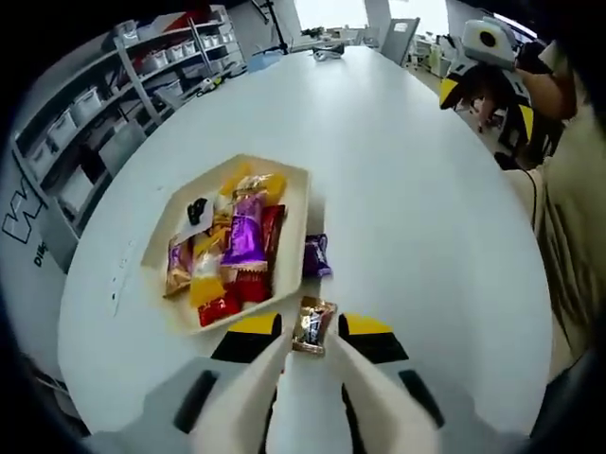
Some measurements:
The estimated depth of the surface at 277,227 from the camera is 18.0 centimetres.
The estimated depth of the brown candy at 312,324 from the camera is 13.2 centimetres.
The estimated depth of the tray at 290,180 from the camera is 19.9 centimetres.
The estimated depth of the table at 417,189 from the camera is 18.9 centimetres.
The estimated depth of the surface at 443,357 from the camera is 9.9 centimetres.
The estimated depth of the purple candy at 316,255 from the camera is 16.1 centimetres.
